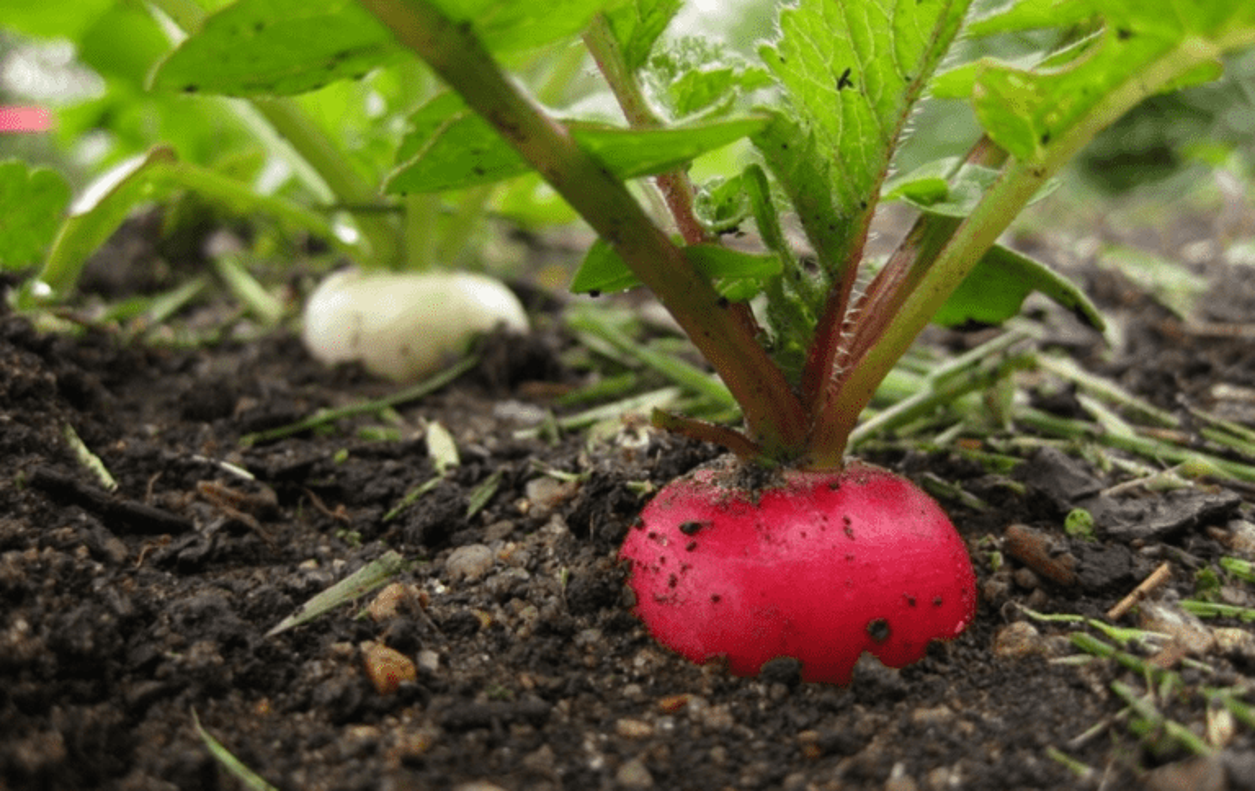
- What's the z-distance of the plant stalk at 976,245 from the camera?
- In camera coordinates, the plant stalk at 976,245 has a depth of 144mm.
- distance camera the red radish at 799,571
- The camera is separated from the red radish at 799,571 by 141mm.
- Can you estimate how far the white radish at 404,319 is from the red radish at 799,571?
- Measured point to point, the red radish at 799,571 and the white radish at 404,319 are 112mm apart.
- Tell me: the green leaf at 494,159 or the white radish at 404,319, which is nearer the camera?
- In the depth comparison of the green leaf at 494,159 and the white radish at 404,319, the closer one is the green leaf.
